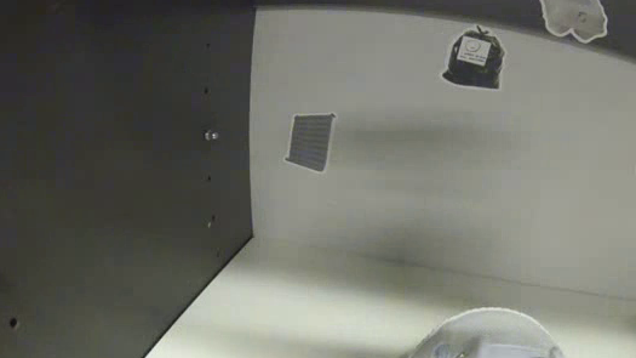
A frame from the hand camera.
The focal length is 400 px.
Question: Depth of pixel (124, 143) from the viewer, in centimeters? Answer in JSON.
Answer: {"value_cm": 17.4}

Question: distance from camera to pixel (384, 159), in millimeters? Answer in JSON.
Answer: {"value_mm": 281}

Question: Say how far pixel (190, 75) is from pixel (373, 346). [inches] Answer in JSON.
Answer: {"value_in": 8.4}

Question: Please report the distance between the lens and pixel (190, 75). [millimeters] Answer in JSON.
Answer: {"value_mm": 216}

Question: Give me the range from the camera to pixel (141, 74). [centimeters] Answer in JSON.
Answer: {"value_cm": 17.6}

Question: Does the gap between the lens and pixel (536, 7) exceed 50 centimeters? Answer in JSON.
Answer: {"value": false}

